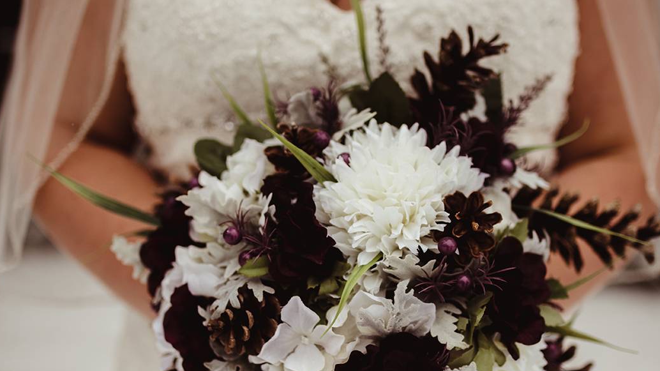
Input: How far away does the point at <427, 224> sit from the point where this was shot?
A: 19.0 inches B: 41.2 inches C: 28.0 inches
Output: C
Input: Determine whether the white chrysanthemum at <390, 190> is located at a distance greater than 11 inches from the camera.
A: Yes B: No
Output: A
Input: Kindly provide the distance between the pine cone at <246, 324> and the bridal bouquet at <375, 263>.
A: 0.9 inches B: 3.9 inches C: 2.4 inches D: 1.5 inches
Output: B
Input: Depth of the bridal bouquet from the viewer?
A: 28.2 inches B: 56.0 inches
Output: A
